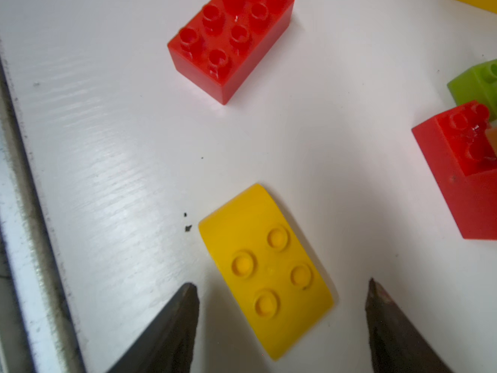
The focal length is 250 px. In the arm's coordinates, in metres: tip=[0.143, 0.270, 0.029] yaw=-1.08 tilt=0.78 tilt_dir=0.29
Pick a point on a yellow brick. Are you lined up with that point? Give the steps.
Yellow brick: at (279, 290)
Where the gripper would land if lowered vertically: (282, 299)
Error right in the picture: about 0.000 m
Error up in the picture: about 0.004 m
Picture right, in the arm's axes = (cos(yaw), sin(yaw)) = (cos(-1.08), sin(-1.08)) = (0.471, -0.882)
Picture up, in the arm's axes = (-sin(yaw), cos(yaw)) = (0.882, 0.471)
Move = error right * picture right + error up * picture up = 0.000 * (0.471, -0.882) + 0.004 * (0.882, 0.471) = (0.004, 0.002) m
Target = tip + move = (0.143, 0.270) + (0.004, 0.002) = (0.147, 0.272) m
Length of the move = sqrt(0.004^2 + 0.002^2) = 0.004 m
Lined up (within 0.02 m)? 0.004 < 0.02, so yes
